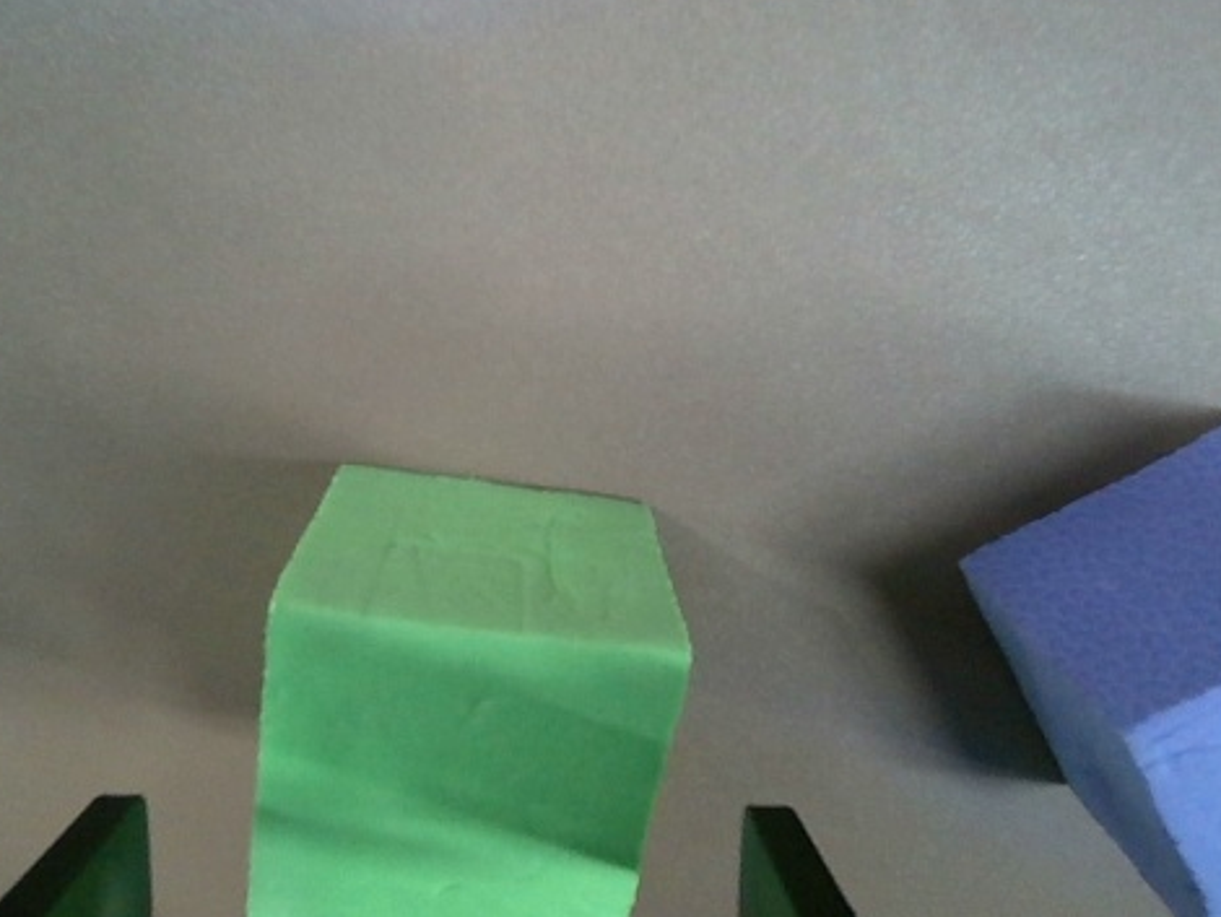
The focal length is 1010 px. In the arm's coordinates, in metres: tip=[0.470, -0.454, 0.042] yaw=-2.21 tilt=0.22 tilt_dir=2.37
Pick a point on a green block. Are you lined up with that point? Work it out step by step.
Green block: at (481, 653)
Spot straight below the gripper: (446, 856)
Offset right in the picture ~ 0.008 m
Offset up in the picture ~ 0.043 m
Picture right, in the arm's axes = (cos(yaw), sin(yaw)) = (cos(-2.21), sin(-2.21)) = (-0.597, -0.803)
Picture up, in the arm's axes = (-sin(yaw), cos(yaw)) = (0.803, -0.597)
Move = offset right * picture right + offset up * picture up = 0.008 * (-0.597, -0.803) + 0.043 * (0.803, -0.597) = (0.030, -0.032) m
Target = tip + move = (0.470, -0.454) + (0.030, -0.032) = (0.500, -0.486) m
Distance to move = sqrt(0.030**2 + (-0.032)**2) = 0.044 m
Lined up (within 0.02 m)? 0.044 >= 0.02, so no
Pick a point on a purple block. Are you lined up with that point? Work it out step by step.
Purple block: at (1162, 609)
Spot straight below the gripper: (446, 856)
Offset right in the picture ~ 0.114 m
Offset up in the picture ~ 0.040 m
Picture right, in the arm's axes = (cos(yaw), sin(yaw)) = (cos(-2.21), sin(-2.21)) = (-0.597, -0.803)
Picture up, in the arm's axes = (-sin(yaw), cos(yaw)) = (0.803, -0.597)
Move = offset right * picture right + offset up * picture up = 0.114 * (-0.597, -0.803) + 0.040 * (0.803, -0.597) = (-0.036, -0.115) m
Target = tip + move = (0.470, -0.454) + (-0.036, -0.115) = (0.434, -0.569) m
Distance to move = sqrt((-0.036)**2 + (-0.115)**2) = 0.121 m
Lined up (within 0.02 m)? 0.121 >= 0.02, so no
